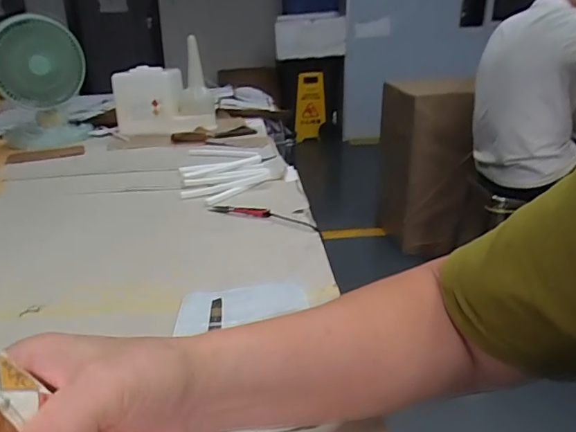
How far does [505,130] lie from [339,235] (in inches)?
39.34

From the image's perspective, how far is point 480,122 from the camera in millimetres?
1505

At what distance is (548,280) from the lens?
0.251 m

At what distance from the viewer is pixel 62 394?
18.1 cm

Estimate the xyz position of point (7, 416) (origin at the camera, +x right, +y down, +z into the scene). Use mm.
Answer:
(-103, 74, 169)

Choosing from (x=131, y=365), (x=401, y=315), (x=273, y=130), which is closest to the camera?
(x=131, y=365)

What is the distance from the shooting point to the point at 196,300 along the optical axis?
49.8 centimetres

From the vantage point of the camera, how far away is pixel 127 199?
0.877 meters

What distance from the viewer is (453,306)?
1.025 ft

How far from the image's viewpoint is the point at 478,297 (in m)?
0.290

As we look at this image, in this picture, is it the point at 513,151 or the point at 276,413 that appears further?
the point at 513,151

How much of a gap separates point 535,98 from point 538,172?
22.1 centimetres

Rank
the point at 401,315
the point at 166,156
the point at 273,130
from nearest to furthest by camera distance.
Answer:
the point at 401,315 < the point at 166,156 < the point at 273,130

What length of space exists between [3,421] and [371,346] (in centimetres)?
19.4

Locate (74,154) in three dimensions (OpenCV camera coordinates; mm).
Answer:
(-538, -156, 1164)

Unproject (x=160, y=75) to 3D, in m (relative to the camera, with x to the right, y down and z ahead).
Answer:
(-0.352, -0.388, 1.292)

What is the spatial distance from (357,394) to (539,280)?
119 mm

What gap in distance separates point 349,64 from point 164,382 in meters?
2.238

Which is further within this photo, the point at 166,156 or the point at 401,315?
the point at 166,156

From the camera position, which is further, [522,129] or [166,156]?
[522,129]

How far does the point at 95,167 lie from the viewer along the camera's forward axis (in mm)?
1161

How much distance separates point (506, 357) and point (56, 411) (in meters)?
0.254

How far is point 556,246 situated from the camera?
25.1 centimetres
